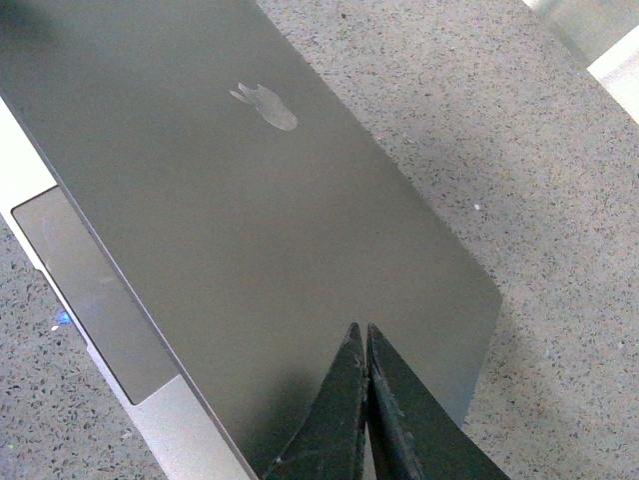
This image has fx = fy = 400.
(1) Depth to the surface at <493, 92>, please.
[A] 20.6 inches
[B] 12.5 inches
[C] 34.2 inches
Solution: [B]
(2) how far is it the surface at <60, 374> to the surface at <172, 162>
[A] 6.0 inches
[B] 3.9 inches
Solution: [A]
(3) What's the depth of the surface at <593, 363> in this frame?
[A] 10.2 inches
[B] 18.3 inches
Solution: [A]
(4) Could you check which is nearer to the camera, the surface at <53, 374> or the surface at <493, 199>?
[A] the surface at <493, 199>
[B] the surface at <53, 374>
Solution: [B]
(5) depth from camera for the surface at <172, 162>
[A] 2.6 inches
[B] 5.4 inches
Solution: [B]
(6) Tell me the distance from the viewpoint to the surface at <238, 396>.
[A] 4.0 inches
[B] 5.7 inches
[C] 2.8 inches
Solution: [A]
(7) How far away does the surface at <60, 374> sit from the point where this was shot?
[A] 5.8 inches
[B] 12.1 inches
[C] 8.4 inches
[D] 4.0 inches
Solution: [C]
